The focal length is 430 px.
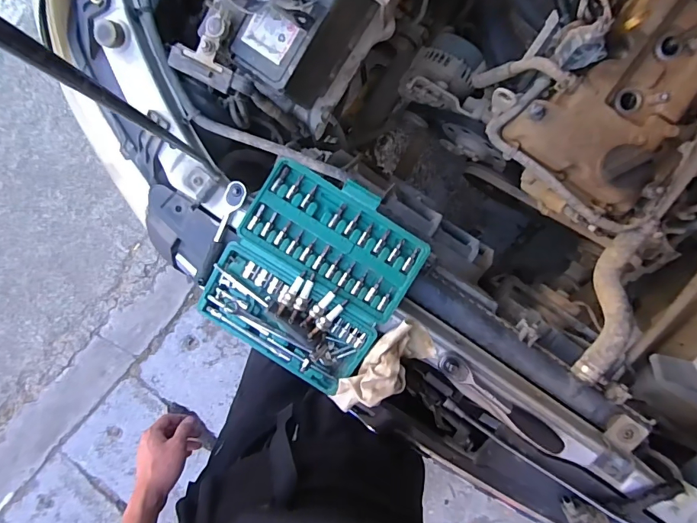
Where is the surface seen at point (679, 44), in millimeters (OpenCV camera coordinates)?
(441, -290, 601)

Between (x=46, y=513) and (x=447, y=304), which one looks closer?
(x=447, y=304)

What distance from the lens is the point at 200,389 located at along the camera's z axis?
170.4cm

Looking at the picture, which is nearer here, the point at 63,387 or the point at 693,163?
the point at 693,163

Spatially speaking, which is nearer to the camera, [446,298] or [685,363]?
[446,298]

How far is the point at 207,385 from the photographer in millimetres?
1695

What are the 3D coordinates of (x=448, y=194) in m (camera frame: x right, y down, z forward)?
(0.346, -0.235, 1.527)

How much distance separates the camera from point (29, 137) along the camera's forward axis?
1.664 meters

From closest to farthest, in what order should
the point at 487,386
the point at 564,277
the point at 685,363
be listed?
the point at 487,386 < the point at 685,363 < the point at 564,277

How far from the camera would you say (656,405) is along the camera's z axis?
0.887 metres

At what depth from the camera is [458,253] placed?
0.682 m

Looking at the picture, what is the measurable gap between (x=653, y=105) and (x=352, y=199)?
426mm

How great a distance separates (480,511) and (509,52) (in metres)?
1.863

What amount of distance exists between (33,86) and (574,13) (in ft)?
6.189

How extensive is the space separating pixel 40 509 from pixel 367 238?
2.278 meters

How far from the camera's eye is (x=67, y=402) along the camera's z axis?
1.774 meters

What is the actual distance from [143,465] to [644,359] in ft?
2.944

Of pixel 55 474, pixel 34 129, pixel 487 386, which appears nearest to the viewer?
pixel 487 386

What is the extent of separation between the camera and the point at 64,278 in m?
1.683

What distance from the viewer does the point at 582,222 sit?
0.666 metres

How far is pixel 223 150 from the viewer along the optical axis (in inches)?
26.59

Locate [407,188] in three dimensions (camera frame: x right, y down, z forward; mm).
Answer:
(100, -125, 748)

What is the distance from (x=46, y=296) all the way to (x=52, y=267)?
4.93 inches
